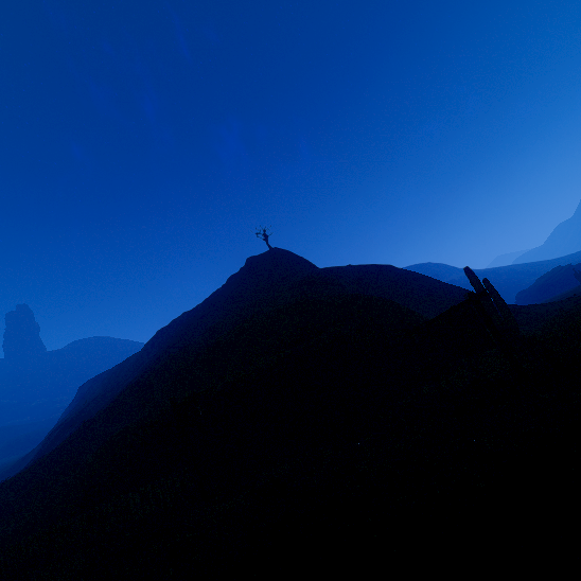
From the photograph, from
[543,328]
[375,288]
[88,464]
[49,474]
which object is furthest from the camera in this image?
[375,288]

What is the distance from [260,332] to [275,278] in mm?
20905

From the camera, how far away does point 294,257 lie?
43280 millimetres

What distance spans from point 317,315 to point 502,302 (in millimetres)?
8654

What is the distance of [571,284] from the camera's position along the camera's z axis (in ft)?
237

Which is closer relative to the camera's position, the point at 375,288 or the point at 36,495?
the point at 36,495

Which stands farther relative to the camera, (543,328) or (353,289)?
(353,289)

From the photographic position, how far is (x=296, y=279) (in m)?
33.7

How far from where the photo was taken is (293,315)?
19.1 m

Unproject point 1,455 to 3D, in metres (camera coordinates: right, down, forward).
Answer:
(-67.67, 38.56, 74.69)

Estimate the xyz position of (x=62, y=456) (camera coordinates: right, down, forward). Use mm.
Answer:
(-17197, 12470, 24192)

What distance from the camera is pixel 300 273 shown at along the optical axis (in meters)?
38.7

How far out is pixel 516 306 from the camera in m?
31.0

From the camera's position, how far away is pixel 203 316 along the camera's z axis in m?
41.7

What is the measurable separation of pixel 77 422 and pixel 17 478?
19.6 meters

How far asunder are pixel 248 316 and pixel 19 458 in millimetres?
68668

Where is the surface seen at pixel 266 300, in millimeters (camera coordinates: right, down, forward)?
(-2084, 884, 28879)

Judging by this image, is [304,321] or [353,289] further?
[353,289]

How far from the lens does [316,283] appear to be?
94.5ft

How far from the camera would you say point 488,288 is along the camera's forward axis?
16.3 metres

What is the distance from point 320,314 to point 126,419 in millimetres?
17066

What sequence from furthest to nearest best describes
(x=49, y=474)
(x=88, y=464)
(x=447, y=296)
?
(x=447, y=296)
(x=49, y=474)
(x=88, y=464)

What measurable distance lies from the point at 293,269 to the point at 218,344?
70.3 ft
